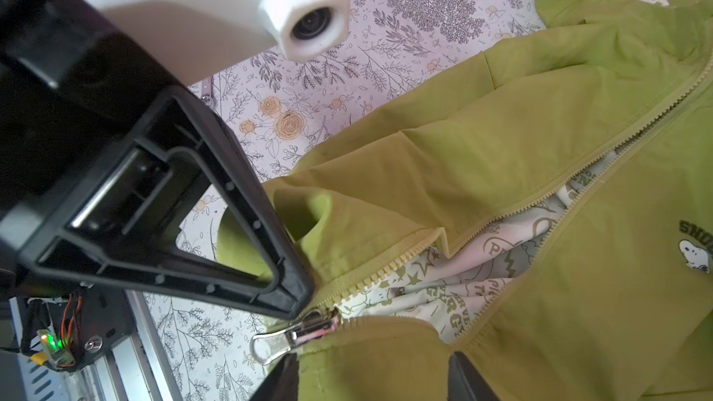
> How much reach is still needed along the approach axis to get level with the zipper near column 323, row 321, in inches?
0.8 in.
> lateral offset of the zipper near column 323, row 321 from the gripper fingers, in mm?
18 mm left.
